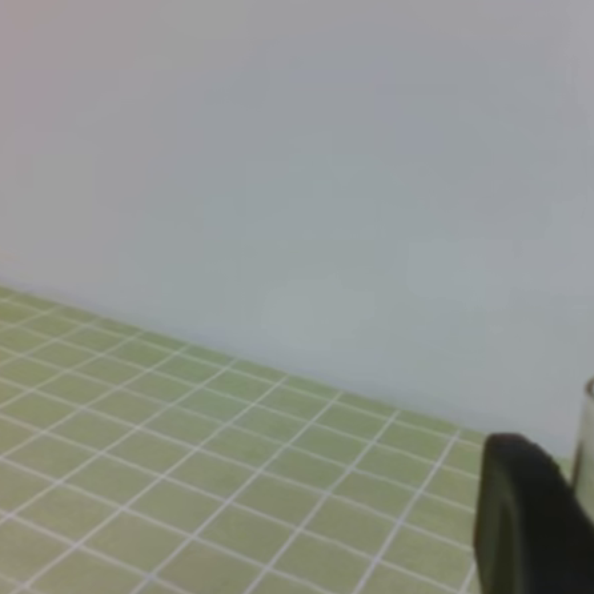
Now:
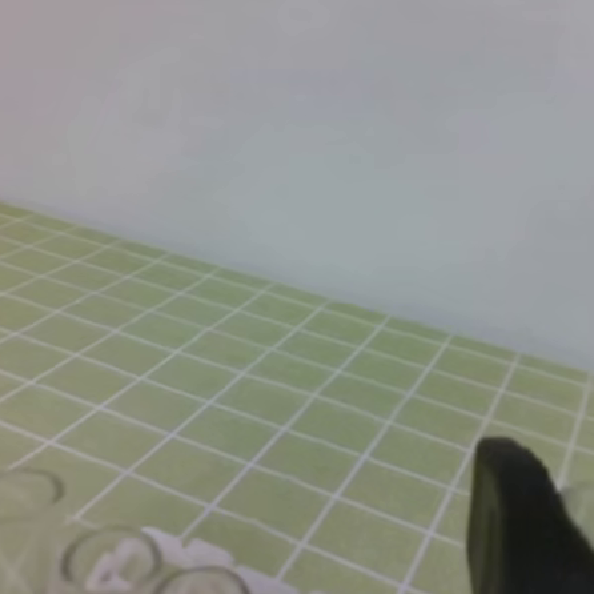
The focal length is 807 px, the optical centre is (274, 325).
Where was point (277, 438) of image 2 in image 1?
[293, 538]
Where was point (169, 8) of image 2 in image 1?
[192, 122]
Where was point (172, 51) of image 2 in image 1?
[193, 160]
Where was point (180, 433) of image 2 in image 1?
[200, 535]
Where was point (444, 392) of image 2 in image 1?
[453, 488]
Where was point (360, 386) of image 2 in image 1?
[372, 483]
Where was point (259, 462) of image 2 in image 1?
[275, 564]
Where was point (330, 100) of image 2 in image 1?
[342, 208]
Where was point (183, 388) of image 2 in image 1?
[202, 486]
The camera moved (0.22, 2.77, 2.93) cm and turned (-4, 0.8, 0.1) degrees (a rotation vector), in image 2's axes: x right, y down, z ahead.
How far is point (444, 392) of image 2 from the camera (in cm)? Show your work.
In image 1: (453, 488)
Lens distortion: small
Without the rotation = (453, 488) rotated by (4, -0.8, -0.1) degrees = (439, 429)
Parallax in y = 429 - 392 = 37 px
Pixels from centre = 429 - 325 = 104 px
Depth = (focal length × move down - pixels from centre × move ahead) / parallax = (807 × 2.77 - 104 × 2.93) / 37 = (2235.39 - 304.72) / 37 = 1930.67 / 37 = 52.2 cm
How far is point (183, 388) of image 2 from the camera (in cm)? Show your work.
In image 1: (202, 486)
Lens distortion: small
Without the rotation = (202, 486) rotated by (4, -0.8, -0.1) degrees = (192, 428)
Parallax in y = 428 - 388 = 40 px
Pixels from centre = 428 - 325 = 103 px
Depth = (focal length × move down - pixels from centre × move ahead) / parallax = (807 × 2.77 - 103 × 2.93) / 40 = (2235.39 - 301.79) / 40 = 1933.6 / 40 = 48.3 cm
